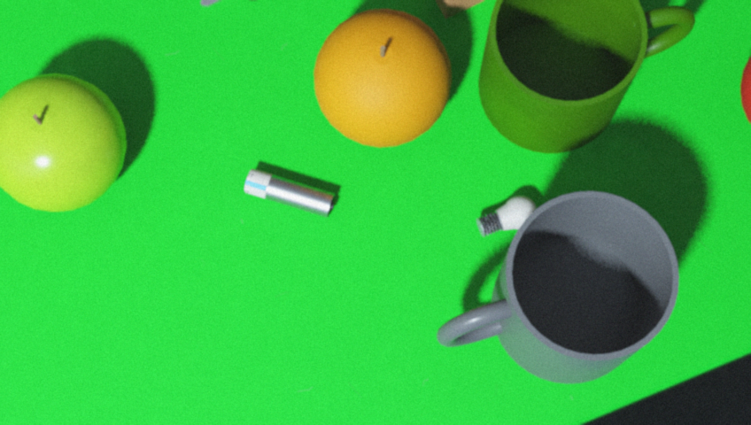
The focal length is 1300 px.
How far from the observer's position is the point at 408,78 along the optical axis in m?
0.694

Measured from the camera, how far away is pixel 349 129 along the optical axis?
713mm

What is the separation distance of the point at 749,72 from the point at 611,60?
0.080 meters

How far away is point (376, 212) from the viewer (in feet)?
2.446

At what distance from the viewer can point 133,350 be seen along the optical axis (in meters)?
0.726

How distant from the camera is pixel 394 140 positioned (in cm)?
71.5

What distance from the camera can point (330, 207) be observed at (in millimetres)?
737

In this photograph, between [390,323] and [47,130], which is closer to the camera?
[47,130]

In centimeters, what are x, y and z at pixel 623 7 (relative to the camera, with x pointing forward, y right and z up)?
(70.5, 13.4, 11.1)

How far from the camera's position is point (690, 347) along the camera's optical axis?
0.725 metres

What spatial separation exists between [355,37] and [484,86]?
0.272 ft

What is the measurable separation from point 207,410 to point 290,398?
0.152ft

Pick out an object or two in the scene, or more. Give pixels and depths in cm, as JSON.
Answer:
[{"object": "mug", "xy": [576, 289], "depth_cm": 73.0}, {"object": "battery", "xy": [290, 193], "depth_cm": 73.4}]

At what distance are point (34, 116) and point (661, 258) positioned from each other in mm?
331

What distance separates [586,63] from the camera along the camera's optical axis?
76.4cm

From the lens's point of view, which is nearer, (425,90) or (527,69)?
(425,90)

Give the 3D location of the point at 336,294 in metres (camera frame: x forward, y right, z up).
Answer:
(0.734, -0.022, -0.046)

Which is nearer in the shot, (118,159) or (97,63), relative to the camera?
(118,159)
